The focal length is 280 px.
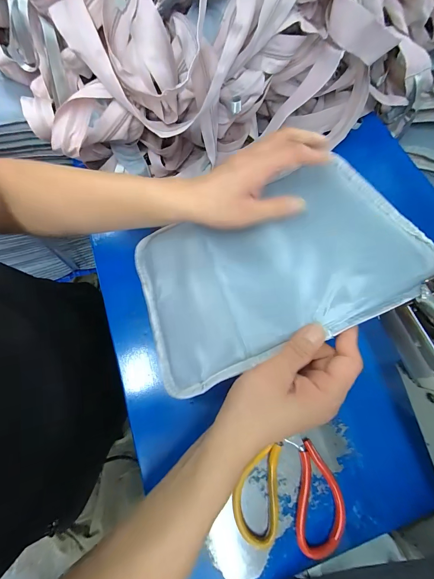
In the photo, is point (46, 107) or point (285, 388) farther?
point (46, 107)

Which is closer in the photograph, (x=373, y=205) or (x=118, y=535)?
(x=118, y=535)

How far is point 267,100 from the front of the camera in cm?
46.5

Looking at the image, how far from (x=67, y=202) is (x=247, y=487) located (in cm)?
37.7

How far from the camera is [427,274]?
250mm

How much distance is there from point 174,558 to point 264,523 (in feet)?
0.465

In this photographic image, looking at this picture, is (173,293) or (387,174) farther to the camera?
(387,174)

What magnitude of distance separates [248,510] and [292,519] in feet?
0.161

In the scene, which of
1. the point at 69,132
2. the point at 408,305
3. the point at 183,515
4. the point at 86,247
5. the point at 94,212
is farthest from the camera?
the point at 86,247

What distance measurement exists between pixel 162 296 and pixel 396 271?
248 millimetres

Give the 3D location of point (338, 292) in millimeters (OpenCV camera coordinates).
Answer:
(115, 2, 268)

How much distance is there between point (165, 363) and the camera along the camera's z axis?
0.303 metres

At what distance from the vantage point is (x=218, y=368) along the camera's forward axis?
273 mm

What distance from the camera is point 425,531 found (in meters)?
0.308

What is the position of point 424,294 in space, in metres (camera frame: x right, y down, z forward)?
(0.178, 0.004, 0.241)

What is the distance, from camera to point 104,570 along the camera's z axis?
0.217 metres

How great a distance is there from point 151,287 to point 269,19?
339mm

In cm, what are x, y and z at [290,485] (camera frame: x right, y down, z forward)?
(8.4, 22.4, 32.4)

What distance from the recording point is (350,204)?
1.030 feet

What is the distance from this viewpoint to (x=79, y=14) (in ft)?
0.928

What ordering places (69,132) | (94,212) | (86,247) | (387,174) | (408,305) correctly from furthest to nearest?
1. (86,247)
2. (387,174)
3. (69,132)
4. (94,212)
5. (408,305)

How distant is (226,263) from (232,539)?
0.980ft

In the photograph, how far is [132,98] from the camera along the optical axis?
0.337 m
